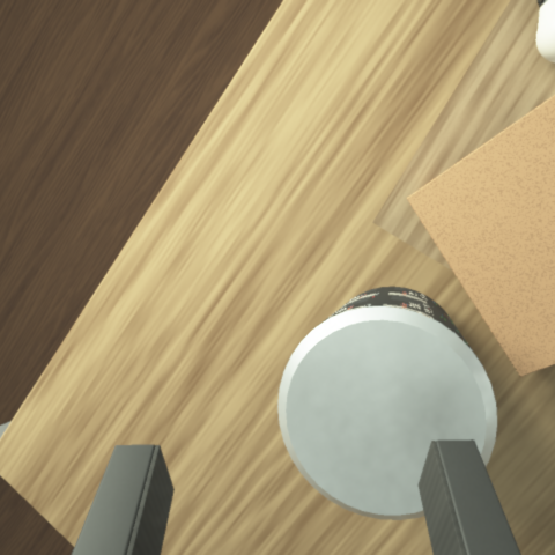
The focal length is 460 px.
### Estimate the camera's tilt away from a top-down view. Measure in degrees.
16

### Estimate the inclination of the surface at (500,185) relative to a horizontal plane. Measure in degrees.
23

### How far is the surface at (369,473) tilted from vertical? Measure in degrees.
90

